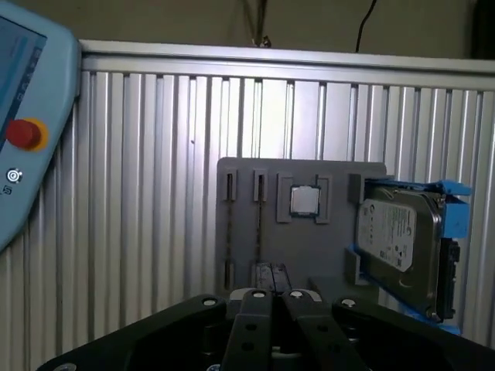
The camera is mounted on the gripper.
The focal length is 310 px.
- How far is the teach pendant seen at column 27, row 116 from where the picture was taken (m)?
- 0.335 m
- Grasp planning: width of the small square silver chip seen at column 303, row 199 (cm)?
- 3.2 cm
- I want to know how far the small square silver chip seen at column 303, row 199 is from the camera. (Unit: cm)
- 36.0 cm
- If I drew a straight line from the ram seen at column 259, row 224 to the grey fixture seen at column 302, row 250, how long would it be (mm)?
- 63 mm
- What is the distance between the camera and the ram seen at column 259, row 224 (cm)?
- 36.9 cm
